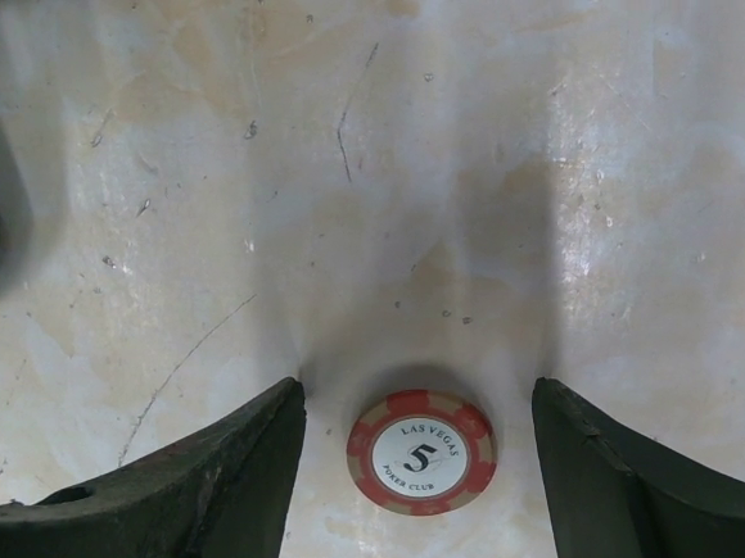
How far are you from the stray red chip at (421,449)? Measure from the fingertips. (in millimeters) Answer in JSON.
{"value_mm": 18}
